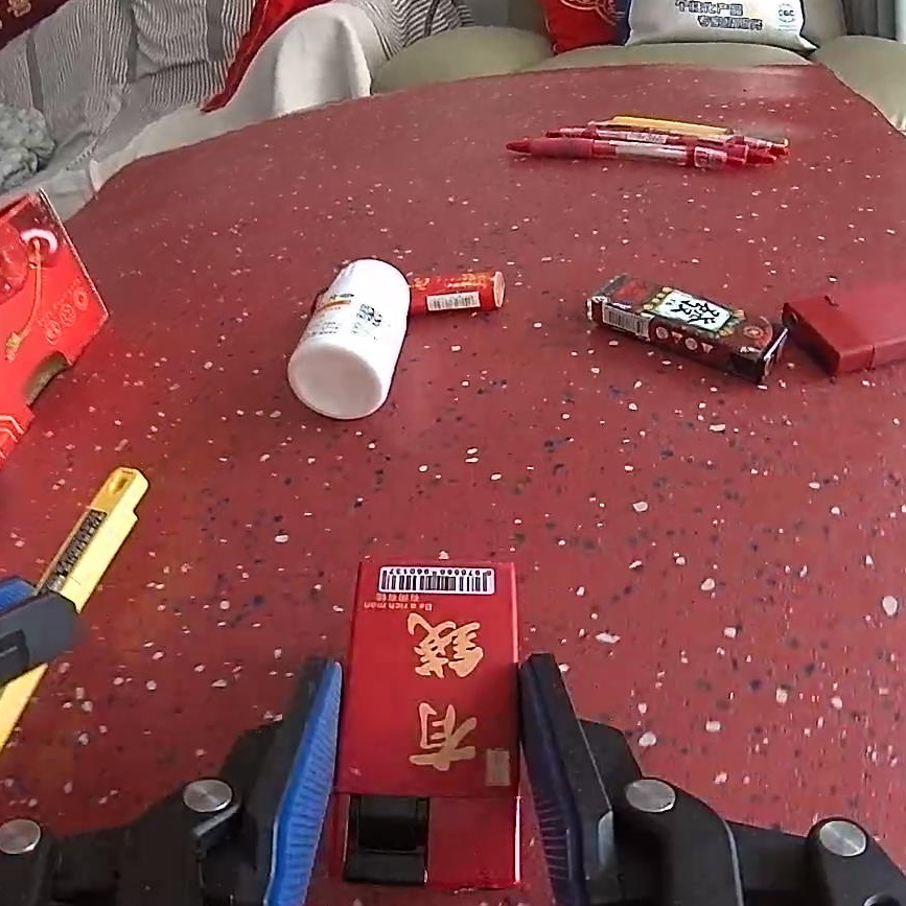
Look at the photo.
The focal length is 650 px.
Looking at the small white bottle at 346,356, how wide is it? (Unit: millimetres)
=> 30
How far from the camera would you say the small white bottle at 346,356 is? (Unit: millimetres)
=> 192
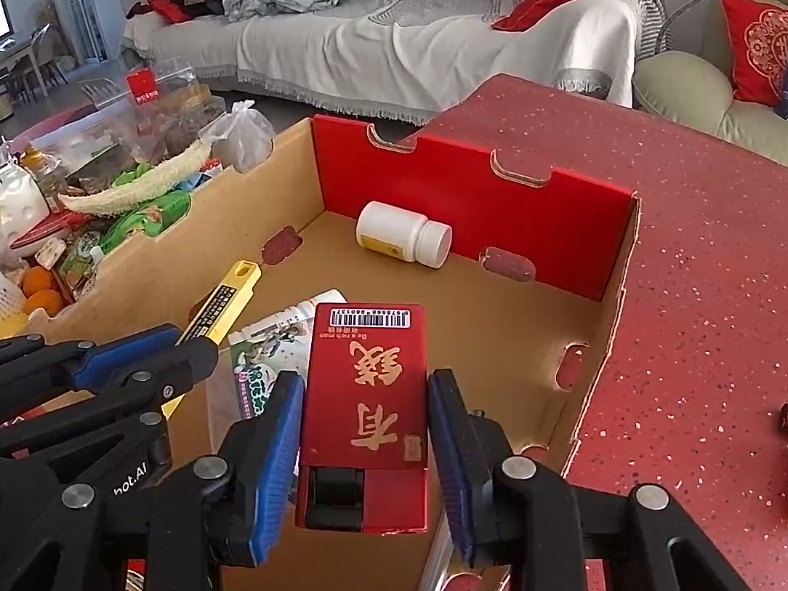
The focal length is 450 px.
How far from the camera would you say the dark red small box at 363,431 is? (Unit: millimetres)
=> 111
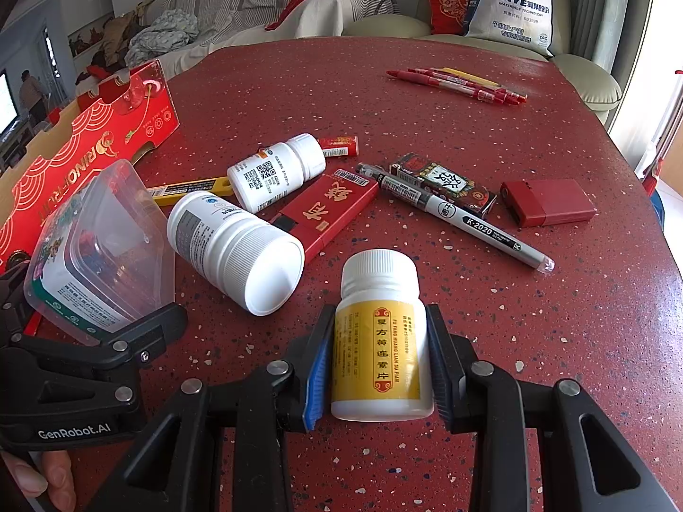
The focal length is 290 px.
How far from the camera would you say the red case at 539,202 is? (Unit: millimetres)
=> 163
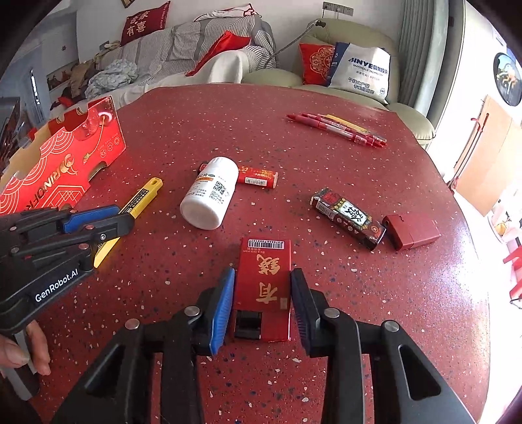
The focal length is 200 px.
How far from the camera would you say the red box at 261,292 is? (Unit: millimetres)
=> 111
